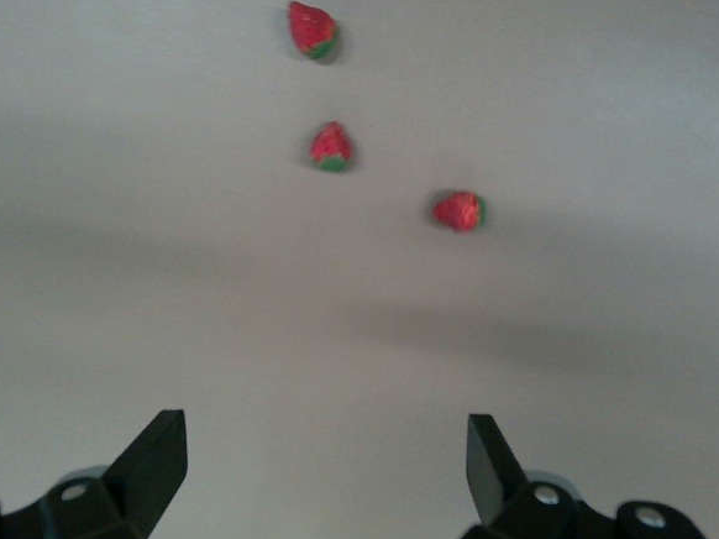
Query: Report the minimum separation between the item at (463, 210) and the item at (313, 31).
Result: 5.4 in
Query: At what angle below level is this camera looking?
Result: 71 degrees
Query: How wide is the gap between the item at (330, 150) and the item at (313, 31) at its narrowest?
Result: 1.7 in
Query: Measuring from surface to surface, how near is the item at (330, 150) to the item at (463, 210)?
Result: 3.0 in
